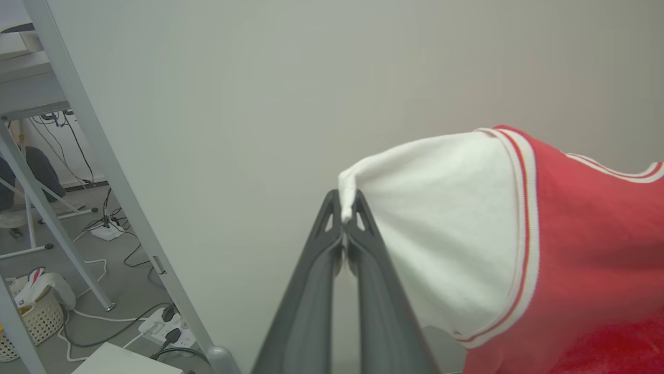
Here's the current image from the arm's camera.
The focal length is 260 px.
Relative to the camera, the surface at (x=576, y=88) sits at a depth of 278 millimetres.
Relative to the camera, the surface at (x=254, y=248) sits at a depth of 356 millimetres.
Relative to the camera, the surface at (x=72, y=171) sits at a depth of 1743 millimetres.
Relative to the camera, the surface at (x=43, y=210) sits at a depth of 703 millimetres.
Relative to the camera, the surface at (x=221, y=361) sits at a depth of 425 millimetres.
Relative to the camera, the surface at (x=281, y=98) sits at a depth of 280 millimetres.
